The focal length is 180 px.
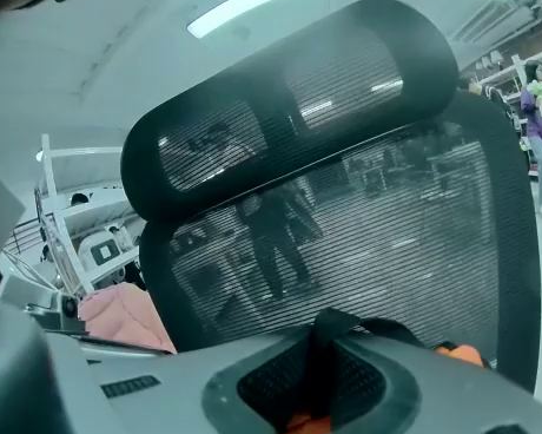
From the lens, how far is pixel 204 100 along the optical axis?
0.20 m

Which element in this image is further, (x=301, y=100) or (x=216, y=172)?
(x=216, y=172)

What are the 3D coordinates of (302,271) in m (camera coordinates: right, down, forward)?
(0.037, 0.067, 0.207)

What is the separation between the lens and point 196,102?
7.95 inches

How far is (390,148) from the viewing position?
161 millimetres

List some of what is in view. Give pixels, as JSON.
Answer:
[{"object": "black strap", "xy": [321, 355]}]

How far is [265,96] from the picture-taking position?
0.609 feet

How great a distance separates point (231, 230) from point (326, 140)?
0.510 ft

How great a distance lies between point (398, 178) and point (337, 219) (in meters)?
0.09

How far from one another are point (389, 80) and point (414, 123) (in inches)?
2.13

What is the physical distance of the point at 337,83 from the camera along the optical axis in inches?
5.88

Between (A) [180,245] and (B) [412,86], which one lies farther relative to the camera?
(A) [180,245]

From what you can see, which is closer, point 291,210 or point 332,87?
point 332,87

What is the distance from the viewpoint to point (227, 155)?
8.21 inches

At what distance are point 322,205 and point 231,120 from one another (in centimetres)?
14.4

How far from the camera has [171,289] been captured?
0.771 ft

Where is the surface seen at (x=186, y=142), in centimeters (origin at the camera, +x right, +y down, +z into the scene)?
(-10.4, -9.0, 21.1)

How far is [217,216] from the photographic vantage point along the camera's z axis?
23.6cm
